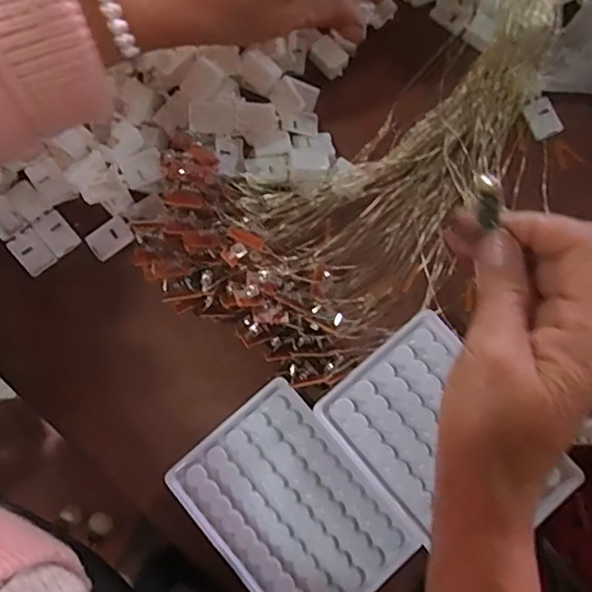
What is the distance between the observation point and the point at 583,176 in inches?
15.17

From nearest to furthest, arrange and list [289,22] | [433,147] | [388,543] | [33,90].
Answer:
[33,90], [289,22], [388,543], [433,147]

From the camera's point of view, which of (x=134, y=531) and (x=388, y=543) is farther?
(x=134, y=531)

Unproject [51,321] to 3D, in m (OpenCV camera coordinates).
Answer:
(-0.162, 0.017, 0.370)

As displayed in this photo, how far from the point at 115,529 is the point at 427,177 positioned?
315mm

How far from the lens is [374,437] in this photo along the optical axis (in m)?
0.330

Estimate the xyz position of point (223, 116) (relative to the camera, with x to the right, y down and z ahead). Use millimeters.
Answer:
(-47, -118, 367)

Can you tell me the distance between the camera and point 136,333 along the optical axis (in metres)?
0.365

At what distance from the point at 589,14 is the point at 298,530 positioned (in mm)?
374

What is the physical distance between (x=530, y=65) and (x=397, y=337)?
21.3 cm

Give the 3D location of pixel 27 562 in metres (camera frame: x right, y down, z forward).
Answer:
(-0.118, 0.117, 0.245)

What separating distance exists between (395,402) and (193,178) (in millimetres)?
180

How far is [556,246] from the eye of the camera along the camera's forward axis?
236 millimetres

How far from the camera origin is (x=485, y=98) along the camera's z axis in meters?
0.387

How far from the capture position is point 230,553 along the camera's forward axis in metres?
0.333

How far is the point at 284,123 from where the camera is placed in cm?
38.6

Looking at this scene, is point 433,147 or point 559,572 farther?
point 433,147

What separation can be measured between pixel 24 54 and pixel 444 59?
27.4 cm

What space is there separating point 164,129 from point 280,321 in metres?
0.152

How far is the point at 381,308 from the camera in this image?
1.198 ft

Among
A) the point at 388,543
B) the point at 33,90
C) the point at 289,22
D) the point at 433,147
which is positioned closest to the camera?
the point at 33,90

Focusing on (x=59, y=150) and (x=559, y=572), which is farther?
(x=59, y=150)

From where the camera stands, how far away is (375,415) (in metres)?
0.332
